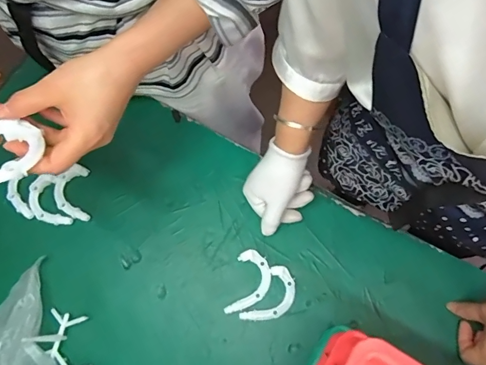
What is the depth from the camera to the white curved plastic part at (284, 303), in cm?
52.8
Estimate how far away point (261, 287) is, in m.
0.524
